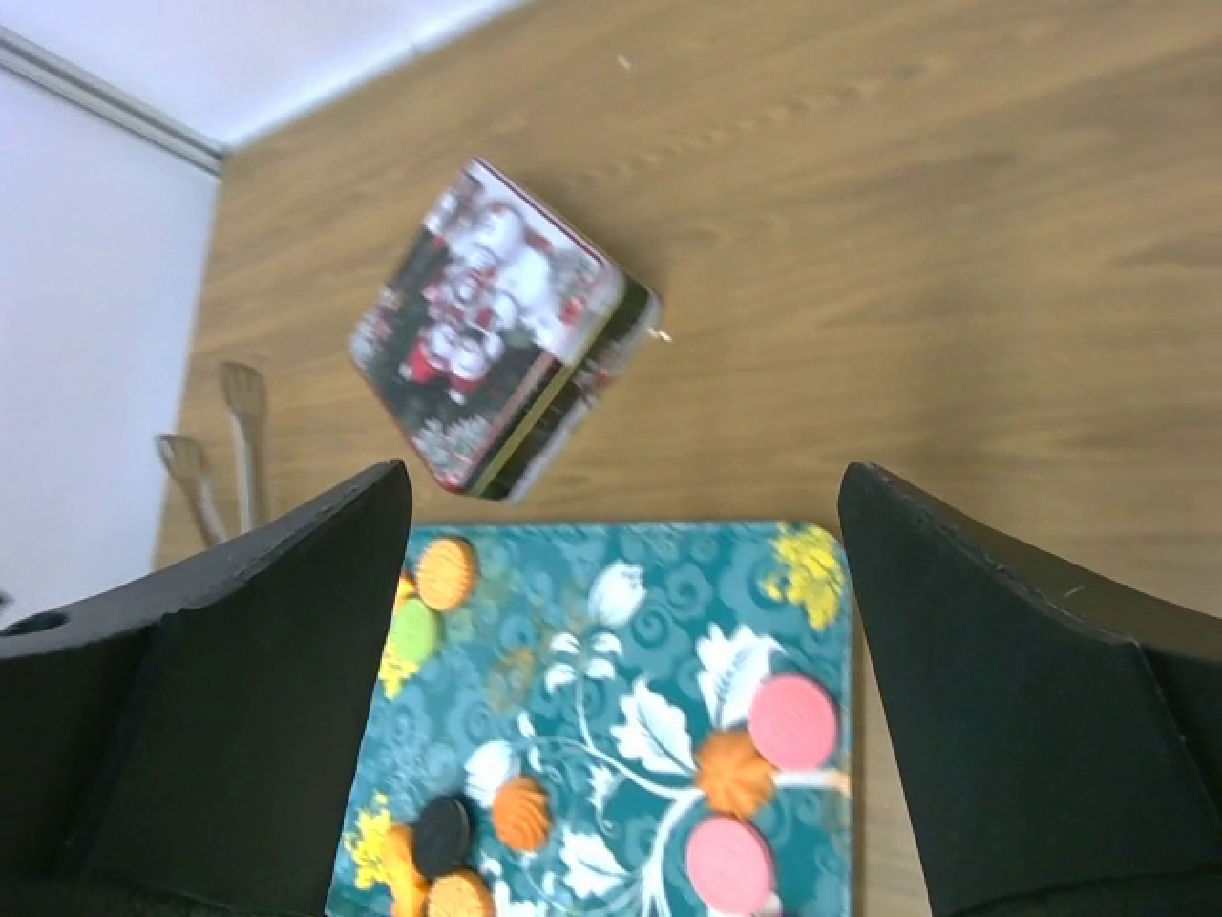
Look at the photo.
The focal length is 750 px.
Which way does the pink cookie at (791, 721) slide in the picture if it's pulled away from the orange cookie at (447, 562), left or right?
right
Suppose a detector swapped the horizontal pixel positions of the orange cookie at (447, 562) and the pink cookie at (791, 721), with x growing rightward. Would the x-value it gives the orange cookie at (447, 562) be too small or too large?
too large
